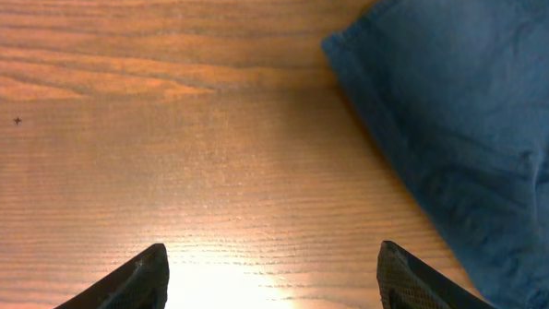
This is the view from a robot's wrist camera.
In this picture, how far from the camera is the surface at (185, 173)? Report lengths in cm. Use a full sentence. From where the picture was taken, the surface at (185, 173) is about 23.8 cm away.
In this picture, how far from the camera is the surface at (336, 124)? Report lengths in cm. Use a full sentence. From where the picture was taken, the surface at (336, 124) is about 24.5 cm away.
In this picture, how far from the camera is the surface at (208, 214)? Report lengths in cm. Use a full sentence. From where the picture was taken, the surface at (208, 214) is about 23.5 cm away.
In this picture, how far from the camera is the surface at (86, 108)? Report lengths in cm. Use a full sentence. From where the picture was taken, the surface at (86, 108) is about 24.0 cm away.
In this picture, how far from the camera is the surface at (398, 143)? Report lengths in cm. Use a full sentence. From where the picture was taken, the surface at (398, 143) is about 24.1 cm away.
